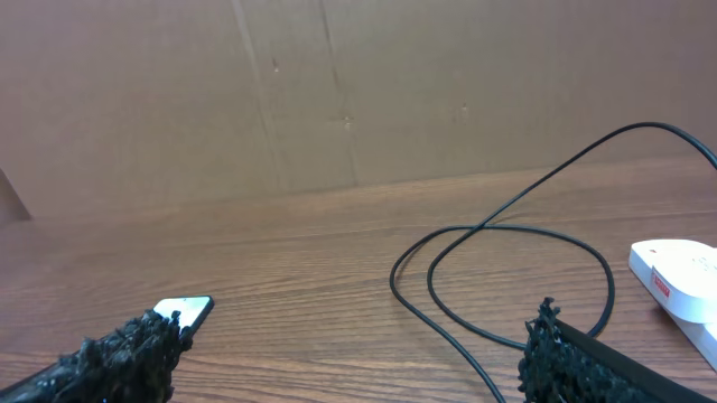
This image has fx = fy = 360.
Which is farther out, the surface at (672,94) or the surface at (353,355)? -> The surface at (672,94)
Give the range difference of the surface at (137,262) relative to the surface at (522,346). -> 0.274 metres
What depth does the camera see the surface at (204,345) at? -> 0.374 metres
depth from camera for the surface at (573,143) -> 0.567 metres
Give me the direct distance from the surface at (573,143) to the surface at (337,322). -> 0.463 metres
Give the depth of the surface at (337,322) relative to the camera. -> 0.367 metres
